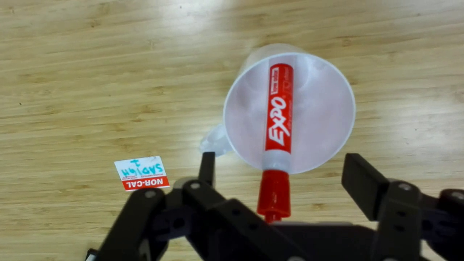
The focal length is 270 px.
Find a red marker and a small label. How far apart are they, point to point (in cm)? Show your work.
Red marker: at (278, 116), depth ≈ 16.1 cm
Small label: at (141, 173), depth ≈ 28.1 cm
Offset across the image ≈ 13.4 cm
Depth offset = 28.1 − 16.1 = 12.0 cm
Straight-line distance = √(offset across the image² + depth offset²) = √(13.4² + 12.0²) = 18.0 cm
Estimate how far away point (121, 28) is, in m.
0.22
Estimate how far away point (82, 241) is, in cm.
33.6
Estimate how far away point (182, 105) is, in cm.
24.3
